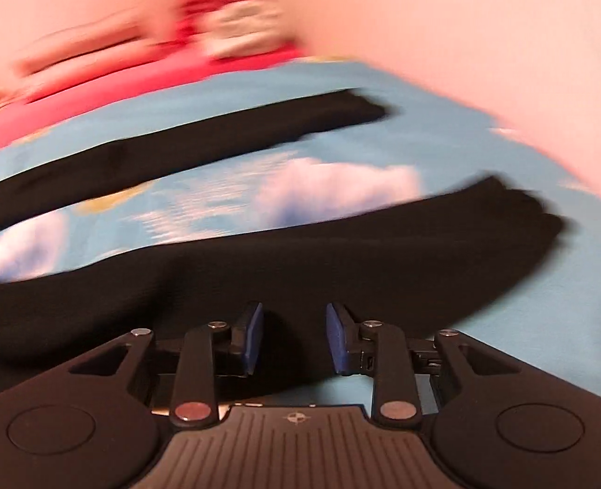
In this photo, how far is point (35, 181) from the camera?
31.2 centimetres

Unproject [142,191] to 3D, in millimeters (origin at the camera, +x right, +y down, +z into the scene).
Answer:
(-141, -46, 287)

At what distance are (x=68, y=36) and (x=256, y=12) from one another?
0.613m

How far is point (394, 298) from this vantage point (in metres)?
0.149

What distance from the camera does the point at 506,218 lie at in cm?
21.3

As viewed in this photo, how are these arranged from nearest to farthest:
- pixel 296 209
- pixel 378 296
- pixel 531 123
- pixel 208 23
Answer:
1. pixel 378 296
2. pixel 296 209
3. pixel 531 123
4. pixel 208 23

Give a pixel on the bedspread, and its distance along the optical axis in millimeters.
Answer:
(334, 192), 250 millimeters

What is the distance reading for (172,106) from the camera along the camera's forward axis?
0.453 meters

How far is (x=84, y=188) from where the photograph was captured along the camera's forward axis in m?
0.287

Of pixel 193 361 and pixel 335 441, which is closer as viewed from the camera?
pixel 335 441

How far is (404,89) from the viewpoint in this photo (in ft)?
1.548

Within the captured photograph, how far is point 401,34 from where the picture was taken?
0.592 meters

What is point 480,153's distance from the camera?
322mm

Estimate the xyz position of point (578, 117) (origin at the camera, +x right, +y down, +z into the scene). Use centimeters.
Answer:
(36.6, -15.8, 32.4)

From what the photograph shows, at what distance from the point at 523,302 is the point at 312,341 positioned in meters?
0.127

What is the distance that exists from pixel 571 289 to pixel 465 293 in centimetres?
9.7

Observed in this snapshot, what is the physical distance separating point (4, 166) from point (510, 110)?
0.783m

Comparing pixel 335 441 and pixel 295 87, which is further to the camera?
pixel 295 87
